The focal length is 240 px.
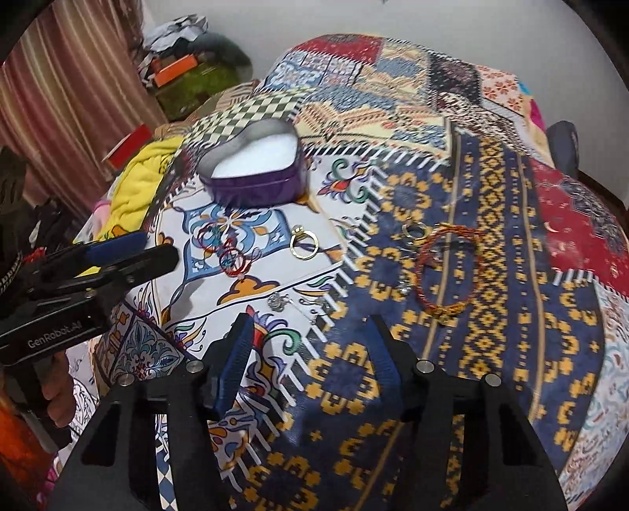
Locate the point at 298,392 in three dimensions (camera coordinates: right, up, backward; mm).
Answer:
(-4, -73, -119)

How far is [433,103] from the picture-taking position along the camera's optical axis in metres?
0.390

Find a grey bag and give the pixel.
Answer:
(566,146)

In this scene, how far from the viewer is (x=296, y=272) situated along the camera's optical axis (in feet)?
0.527

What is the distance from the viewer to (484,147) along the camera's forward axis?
162 mm

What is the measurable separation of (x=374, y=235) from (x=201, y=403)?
155 millimetres

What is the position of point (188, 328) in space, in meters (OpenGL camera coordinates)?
(-0.078, -0.045, -0.142)

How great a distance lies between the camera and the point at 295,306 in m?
0.147

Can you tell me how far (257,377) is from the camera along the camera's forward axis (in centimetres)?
12.4

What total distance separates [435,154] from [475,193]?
0.154 feet

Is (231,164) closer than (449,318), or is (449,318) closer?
(449,318)

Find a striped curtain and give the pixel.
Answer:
[59, 98]

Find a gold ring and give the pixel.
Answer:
(304, 242)

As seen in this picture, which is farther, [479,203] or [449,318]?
[479,203]

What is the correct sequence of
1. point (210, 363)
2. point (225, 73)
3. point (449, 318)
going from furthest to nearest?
point (225, 73)
point (449, 318)
point (210, 363)

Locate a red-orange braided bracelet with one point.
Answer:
[448,271]

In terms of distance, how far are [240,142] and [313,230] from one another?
12.8 cm

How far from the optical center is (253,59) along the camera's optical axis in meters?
1.230

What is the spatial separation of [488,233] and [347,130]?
0.157 m

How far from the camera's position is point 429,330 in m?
0.129

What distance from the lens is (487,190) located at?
155mm
